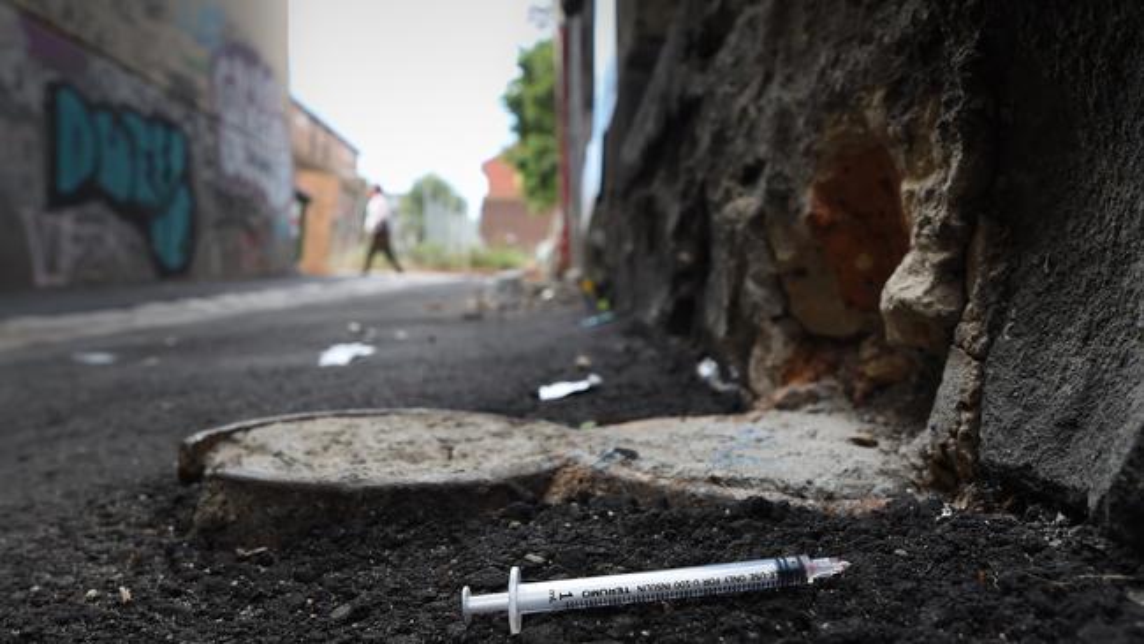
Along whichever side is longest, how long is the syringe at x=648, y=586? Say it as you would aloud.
Twelve centimetres.

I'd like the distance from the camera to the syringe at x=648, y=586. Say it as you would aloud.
Twenty-eight centimetres.

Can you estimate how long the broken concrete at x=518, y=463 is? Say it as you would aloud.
Twenty-eight centimetres.

